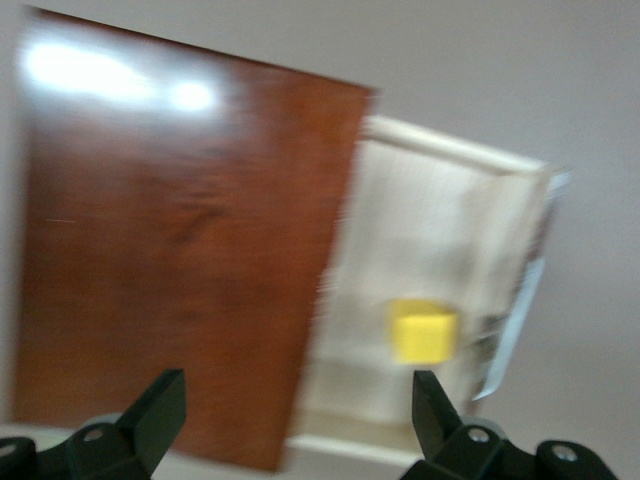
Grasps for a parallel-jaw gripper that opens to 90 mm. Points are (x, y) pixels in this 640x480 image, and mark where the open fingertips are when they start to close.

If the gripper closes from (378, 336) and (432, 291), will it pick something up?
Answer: No

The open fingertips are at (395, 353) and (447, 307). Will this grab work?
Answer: Yes

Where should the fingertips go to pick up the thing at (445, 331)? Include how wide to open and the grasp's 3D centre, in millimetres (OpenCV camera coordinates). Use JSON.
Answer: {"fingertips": [[385, 331], [451, 331]], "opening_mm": 86, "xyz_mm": [123, 113, 502]}

